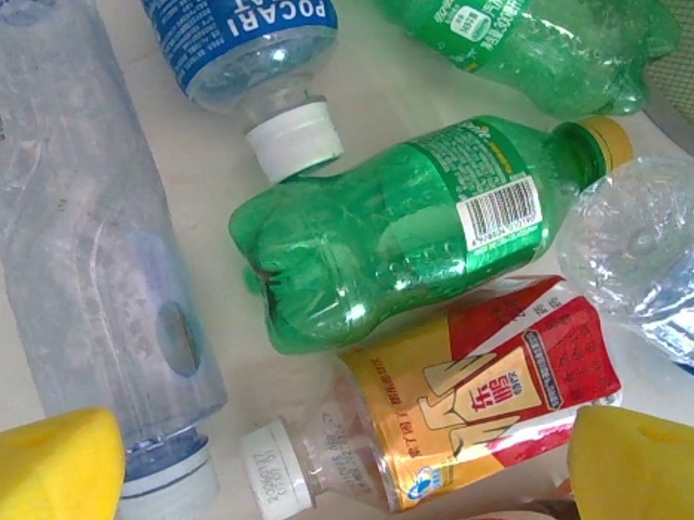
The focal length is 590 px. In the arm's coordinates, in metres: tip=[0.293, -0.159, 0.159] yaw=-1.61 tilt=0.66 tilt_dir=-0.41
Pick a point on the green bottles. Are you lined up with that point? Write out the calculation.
Green bottles: pixel (394, 222)
Going straight down, the gripper lands at: (246, 368)
Offset right in the image ≈ 0.041 m
Offset up in the image ≈ 0.051 m
Image right, in the arm's axes = (cos(yaw), sin(yaw)) = (cos(-1.61), sin(-1.61)) = (-0.039, -0.999)
Image up, in the arm's axes = (-sin(yaw), cos(yaw)) = (0.999, -0.039)
Move = offset right * image right + offset up * image up = 0.041 * (-0.039, -0.999) + 0.051 * (0.999, -0.039) = (0.049, -0.043) m
New position = tip + move = (0.293, -0.159) + (0.049, -0.043) = (0.342, -0.202) m
Length of the move = sqrt(0.049^2 + (-0.043)^2) = 0.065 m
Lined up (within 0.02 m)? 0.065 >= 0.02, so no
